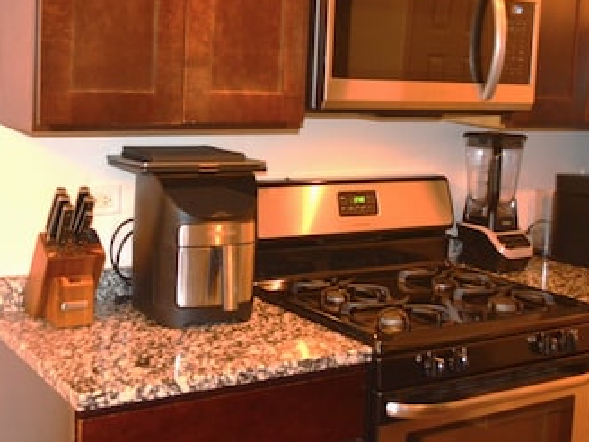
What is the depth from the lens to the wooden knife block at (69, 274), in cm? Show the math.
Opposite edges: (72, 239), (72, 328)
Real span across the view ≈ 20.4 cm
Span in pixels = 328 − 239 = 89 px
Focal length ≈ 830 px
Depth = focal length × real span ÷ span in pixels = 830 × 20.4 ÷ 89 = 190.2 cm
